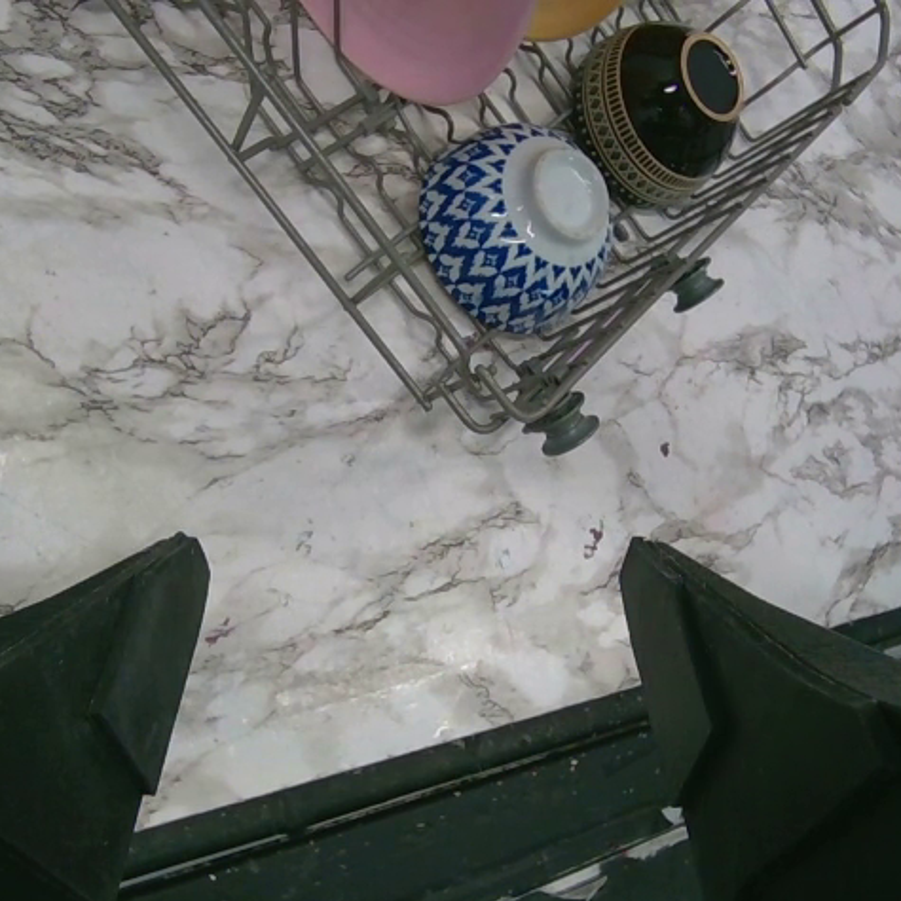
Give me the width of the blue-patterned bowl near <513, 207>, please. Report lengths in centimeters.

9.7 centimeters.

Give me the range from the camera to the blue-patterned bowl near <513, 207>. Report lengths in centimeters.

37.0 centimeters.

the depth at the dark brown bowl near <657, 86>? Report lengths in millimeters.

423 millimeters.

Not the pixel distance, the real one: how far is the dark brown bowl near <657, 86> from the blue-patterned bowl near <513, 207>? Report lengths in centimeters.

13.6 centimeters.

